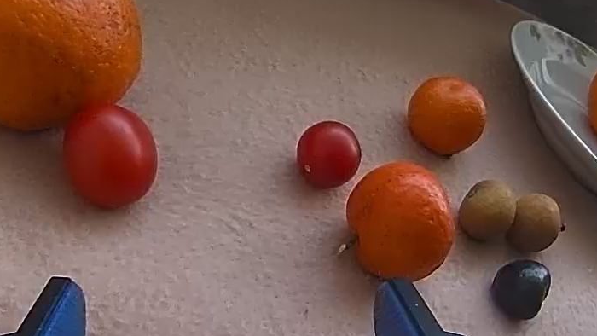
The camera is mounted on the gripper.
With a dark bar growing down from the image's top, would the large orange located at (38,33) stay uncovered longer than the red tomato located at (110,145)? Return JSON. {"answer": "no"}
Suppose a gap were cut just big enough for the large orange located at (38,33) to drop through. Could the red tomato located at (110,145) be dropped through it? Return JSON. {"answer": "yes"}
Two boxes are each made to snugly fit one item, the large orange located at (38,33) or the red tomato located at (110,145). Which box is made for the red tomato located at (110,145), the bigger box or the smaller box? Return JSON. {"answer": "the smaller box"}
If a printer prints this photo starting from its top edge, which of the red tomato located at (110,145) or the large orange located at (38,33) gets printed first? Return JSON. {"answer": "the large orange"}
Measuring x from the photo's centre, increasing to the left, is the large orange located at (38,33)'s horizontal error positive or negative? Return JSON. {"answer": "positive"}
